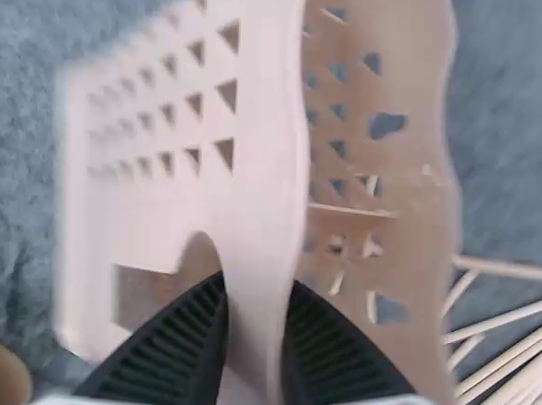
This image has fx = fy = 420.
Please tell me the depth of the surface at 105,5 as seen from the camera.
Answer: About 27.1 centimetres
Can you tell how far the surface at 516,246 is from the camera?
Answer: About 27.8 centimetres
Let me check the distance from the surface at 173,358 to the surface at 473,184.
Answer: About 24.9 centimetres
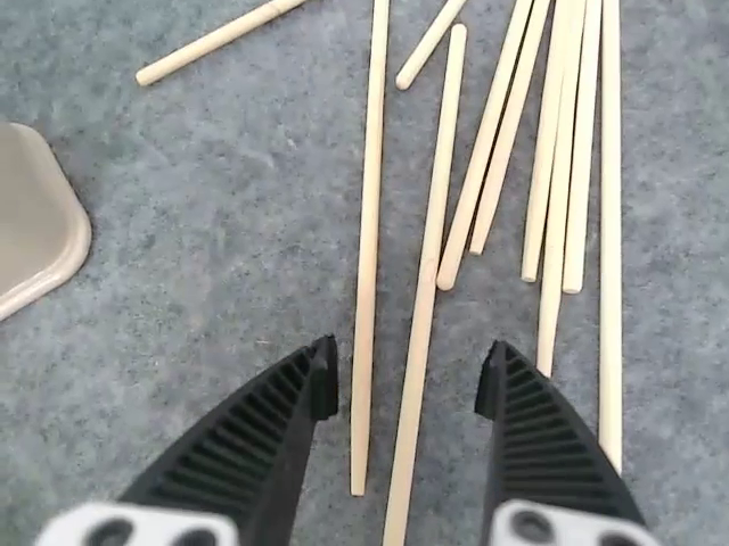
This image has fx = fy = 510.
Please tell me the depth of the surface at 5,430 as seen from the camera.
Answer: About 16.5 centimetres
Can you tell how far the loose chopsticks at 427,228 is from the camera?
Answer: About 16.8 centimetres
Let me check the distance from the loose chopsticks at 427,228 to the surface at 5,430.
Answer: About 15.2 centimetres
